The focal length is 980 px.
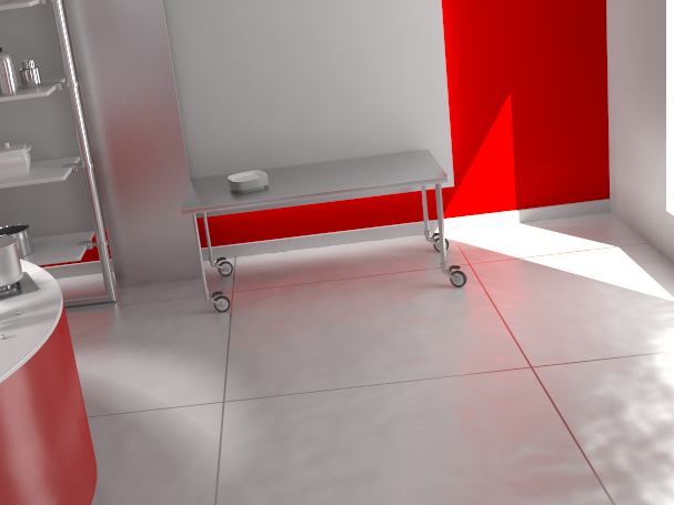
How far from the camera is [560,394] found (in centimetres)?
458

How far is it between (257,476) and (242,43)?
9.90 feet

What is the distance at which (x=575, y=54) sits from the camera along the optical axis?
6615 millimetres

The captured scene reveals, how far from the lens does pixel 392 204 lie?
270 inches

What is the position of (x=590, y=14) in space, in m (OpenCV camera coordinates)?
(1.63, -1.54, 6.54)

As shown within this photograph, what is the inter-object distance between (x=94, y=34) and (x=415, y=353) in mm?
2793

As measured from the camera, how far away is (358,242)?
272 inches

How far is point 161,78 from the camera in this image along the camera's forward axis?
6.09 meters

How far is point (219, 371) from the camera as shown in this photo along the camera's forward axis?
514cm

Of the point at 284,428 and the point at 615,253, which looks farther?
the point at 615,253

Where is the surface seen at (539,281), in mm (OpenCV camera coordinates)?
(1175, 168, 5894)

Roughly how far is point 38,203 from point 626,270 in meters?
3.70

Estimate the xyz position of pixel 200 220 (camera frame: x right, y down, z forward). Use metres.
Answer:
(-0.95, -0.22, 6.79)

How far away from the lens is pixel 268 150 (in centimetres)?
636

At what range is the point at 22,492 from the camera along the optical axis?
10.9 feet

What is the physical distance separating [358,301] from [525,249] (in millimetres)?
1253

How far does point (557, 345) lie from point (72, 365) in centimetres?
247

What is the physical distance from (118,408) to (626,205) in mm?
3633

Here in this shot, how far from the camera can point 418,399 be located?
4.66m

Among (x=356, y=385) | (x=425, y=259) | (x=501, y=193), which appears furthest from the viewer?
(x=501, y=193)

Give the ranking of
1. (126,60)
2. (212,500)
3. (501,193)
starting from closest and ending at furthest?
(212,500) → (126,60) → (501,193)

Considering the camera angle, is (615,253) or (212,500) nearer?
(212,500)

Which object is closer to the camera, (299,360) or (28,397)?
(28,397)
